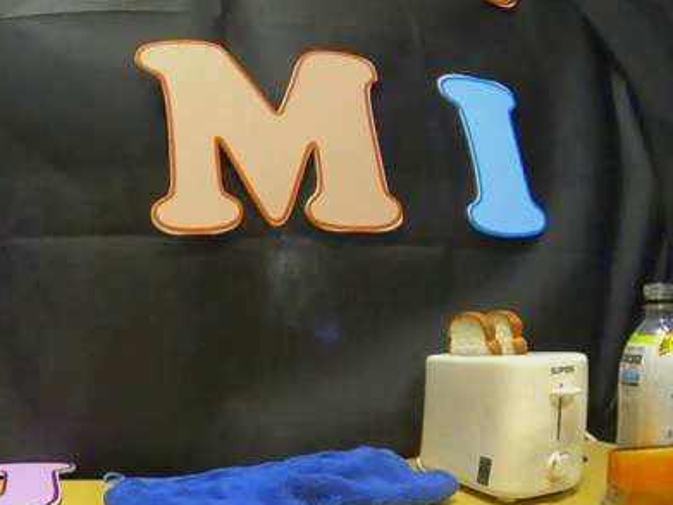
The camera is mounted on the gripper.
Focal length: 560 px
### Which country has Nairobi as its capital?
Kenya

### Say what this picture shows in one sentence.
A white toaster with two slices of bread sits on a yellowish table beside a blue cloth, in front of a black backdrop with large colourful letters on it.

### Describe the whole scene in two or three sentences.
A black fabric backdrop hangs behind a yellowish tabletop, with a big peach letter M and a blue letter I attached to it. On the table are a crumpled blue cloth and a white toaster with bread sticking out of the top. A bottle and an orange object are partly visible at the right edge, and part of a purple letter shows at the lower left.

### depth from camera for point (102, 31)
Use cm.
Around 72.9 centimeters.

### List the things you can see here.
A toaster, two bread slices, a blue cloth, a bottle, an orange object, cut-out letters, a black backdrop and a table.

